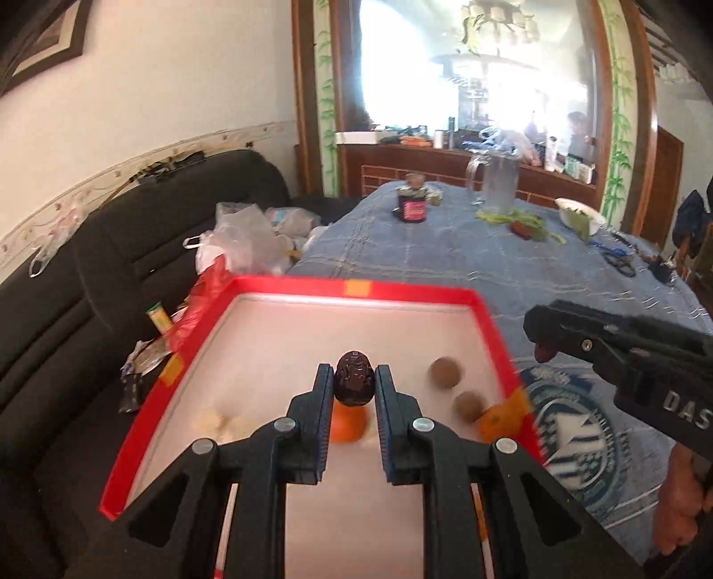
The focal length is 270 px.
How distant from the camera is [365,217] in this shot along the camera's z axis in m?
0.495

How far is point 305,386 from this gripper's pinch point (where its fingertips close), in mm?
84

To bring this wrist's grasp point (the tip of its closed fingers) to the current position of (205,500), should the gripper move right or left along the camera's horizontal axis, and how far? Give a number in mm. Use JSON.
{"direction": "left", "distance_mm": 36}

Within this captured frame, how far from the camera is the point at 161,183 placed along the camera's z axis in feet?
2.532

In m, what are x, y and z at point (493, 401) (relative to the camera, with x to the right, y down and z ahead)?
(0.110, 0.079, 0.187)

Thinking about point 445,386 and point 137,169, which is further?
point 137,169

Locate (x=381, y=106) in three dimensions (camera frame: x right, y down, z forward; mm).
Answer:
(150, -1053, 1211)

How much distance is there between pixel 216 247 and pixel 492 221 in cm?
69.6

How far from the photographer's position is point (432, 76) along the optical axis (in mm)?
1008

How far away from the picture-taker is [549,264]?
361 mm

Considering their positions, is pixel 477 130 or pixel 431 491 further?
pixel 477 130

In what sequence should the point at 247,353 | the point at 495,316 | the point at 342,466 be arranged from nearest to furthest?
1. the point at 342,466
2. the point at 247,353
3. the point at 495,316

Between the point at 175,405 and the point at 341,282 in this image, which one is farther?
the point at 341,282

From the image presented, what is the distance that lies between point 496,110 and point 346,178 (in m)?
0.837

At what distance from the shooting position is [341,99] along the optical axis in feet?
3.521

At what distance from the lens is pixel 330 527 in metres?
0.115

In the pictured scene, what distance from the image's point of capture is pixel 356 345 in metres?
0.237

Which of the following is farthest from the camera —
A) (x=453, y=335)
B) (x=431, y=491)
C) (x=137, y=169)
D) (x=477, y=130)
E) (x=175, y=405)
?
(x=477, y=130)

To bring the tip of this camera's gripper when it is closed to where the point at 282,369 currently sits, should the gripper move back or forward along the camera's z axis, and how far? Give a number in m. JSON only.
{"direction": "forward", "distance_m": 0.081}

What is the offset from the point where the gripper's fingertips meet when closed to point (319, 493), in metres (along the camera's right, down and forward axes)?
(-0.020, 0.078, 0.002)

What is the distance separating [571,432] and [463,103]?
1.394m

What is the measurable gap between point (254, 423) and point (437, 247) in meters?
0.348

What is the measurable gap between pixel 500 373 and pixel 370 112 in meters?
1.530

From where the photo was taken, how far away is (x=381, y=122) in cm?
125.9

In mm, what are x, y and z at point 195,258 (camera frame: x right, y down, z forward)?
(-567, -154, 861)

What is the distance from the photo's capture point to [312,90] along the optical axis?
1.167m

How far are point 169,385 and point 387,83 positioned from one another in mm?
1603
